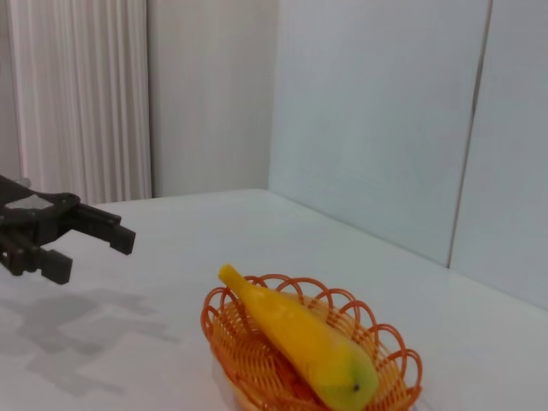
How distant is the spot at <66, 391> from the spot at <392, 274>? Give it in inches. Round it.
15

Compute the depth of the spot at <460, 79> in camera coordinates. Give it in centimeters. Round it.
59

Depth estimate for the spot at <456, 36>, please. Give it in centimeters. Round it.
59

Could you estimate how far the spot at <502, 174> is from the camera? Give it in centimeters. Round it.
57

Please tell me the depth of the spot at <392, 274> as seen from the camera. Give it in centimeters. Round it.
61

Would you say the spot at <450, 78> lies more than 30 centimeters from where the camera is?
Yep

